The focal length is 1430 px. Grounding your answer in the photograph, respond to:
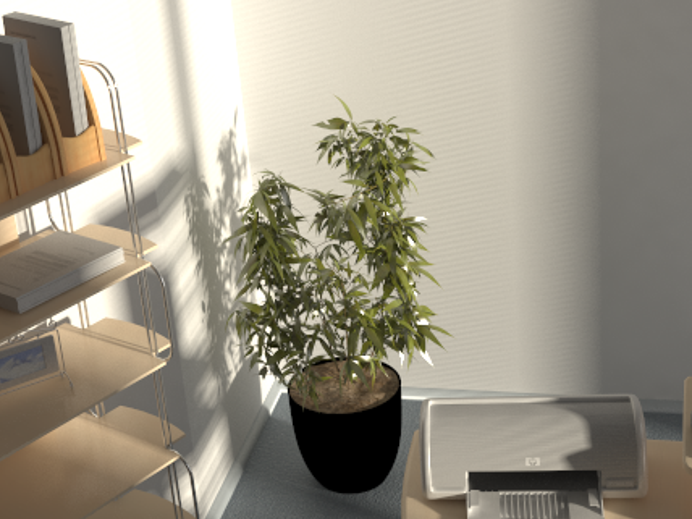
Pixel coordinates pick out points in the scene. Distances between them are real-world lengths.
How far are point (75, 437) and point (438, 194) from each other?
148cm

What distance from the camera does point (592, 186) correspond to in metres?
4.27

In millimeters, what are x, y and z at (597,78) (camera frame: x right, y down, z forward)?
(702, -510, 4121)

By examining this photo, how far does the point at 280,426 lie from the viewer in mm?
4593

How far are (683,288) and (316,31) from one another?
1.32 m

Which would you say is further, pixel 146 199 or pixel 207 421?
pixel 207 421

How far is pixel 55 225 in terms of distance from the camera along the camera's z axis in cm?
331

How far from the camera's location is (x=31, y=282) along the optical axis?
2964 millimetres

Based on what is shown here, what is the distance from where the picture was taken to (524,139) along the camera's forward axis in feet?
13.9

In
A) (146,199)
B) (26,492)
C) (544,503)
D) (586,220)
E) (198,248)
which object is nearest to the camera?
(544,503)

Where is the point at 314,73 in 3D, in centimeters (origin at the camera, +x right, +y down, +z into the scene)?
(-10, -56, 429)

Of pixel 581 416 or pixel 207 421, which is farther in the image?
pixel 207 421

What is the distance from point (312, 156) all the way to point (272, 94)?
0.75 ft

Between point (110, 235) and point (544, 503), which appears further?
point (110, 235)

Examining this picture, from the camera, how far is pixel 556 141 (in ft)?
13.9

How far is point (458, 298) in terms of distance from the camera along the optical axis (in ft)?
14.8

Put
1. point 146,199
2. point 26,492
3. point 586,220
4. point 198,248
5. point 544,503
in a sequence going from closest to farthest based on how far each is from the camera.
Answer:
point 544,503 < point 26,492 < point 146,199 < point 198,248 < point 586,220

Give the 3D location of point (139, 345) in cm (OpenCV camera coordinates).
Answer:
(-48, 20, 329)

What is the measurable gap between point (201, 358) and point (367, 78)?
97 cm

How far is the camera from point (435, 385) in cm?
468

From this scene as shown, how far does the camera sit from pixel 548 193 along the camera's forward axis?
4303 millimetres

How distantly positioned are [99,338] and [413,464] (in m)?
0.81

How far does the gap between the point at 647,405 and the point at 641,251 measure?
51cm
